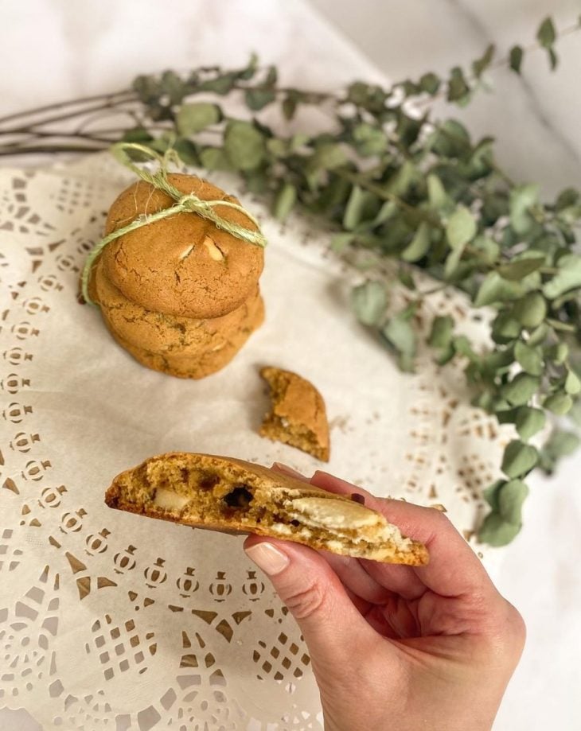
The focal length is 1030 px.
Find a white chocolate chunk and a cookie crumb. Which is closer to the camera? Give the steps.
White chocolate chunk: pixel (334, 513), depth ~ 32.7 cm
Cookie crumb: pixel (296, 414), depth ~ 41.2 cm
Compare the depths: 32.7 < 41.2
Answer: white chocolate chunk
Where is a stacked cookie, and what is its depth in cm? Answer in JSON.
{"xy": [177, 282], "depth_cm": 35.6}
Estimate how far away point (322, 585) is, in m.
0.330
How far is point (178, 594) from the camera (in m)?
0.376
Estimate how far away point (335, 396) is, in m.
0.444
